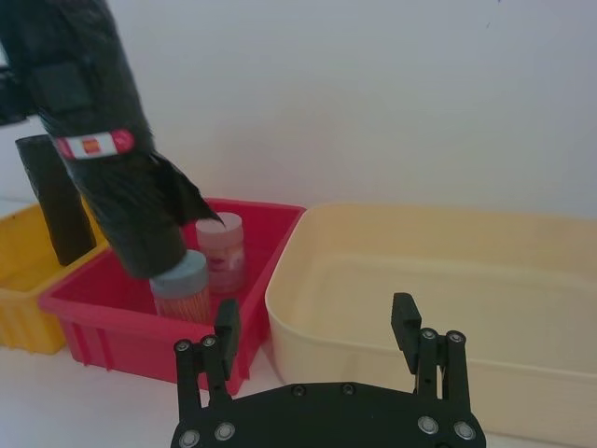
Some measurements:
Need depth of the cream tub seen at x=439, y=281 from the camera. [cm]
43.8 cm
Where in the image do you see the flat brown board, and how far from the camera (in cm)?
no flat brown board in view
